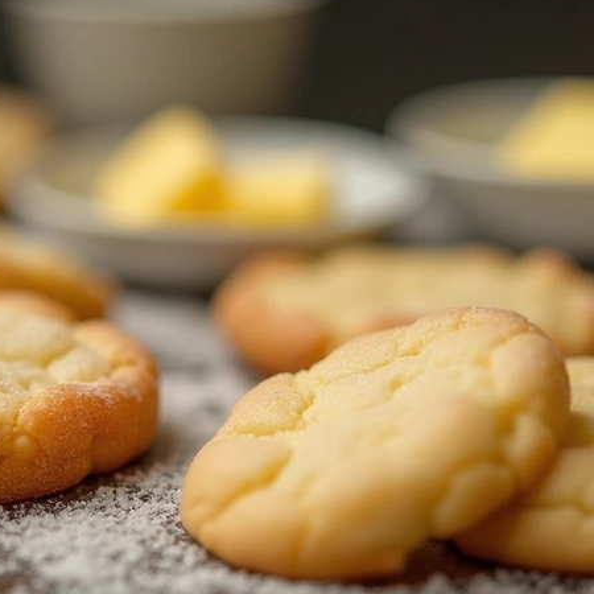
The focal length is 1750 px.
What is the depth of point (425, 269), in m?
0.418
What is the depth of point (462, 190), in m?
0.466
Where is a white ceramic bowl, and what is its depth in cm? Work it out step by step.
Pixel: (211, 247)
Edges: (17, 219), (421, 184)
Apparent size = sqrt((421 - 17)^2 + (219 - 184)^2) = 406 px
True size ≈ 11.0 cm
Distance from the camera = focal length * true size / apparent size = 1750 * 11.0 / 406 = 47.4 cm
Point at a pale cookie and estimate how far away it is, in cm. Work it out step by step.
Pixel: (379, 448)
Edges: (192, 532), (564, 366)
Apparent size = sqrt((564 - 192)^2 + (532 - 366)^2) = 407 px
True size ≈ 7.2 cm
Distance from the camera = focal length * true size / apparent size = 1750 * 7.2 / 407 = 31.0 cm
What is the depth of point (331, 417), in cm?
31.8
